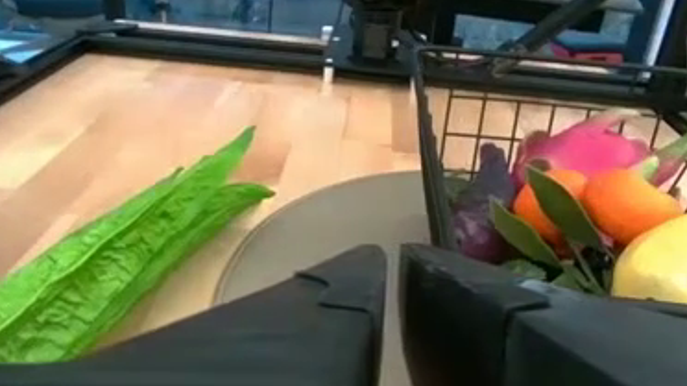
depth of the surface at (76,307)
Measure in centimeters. 30.1 cm.
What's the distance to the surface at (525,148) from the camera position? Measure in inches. 16.7 in.
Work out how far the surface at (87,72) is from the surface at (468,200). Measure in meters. 0.665 m.
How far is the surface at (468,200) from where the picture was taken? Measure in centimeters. 34.2 cm.
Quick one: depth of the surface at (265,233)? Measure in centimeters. 47.0 cm.
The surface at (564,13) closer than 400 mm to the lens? No.
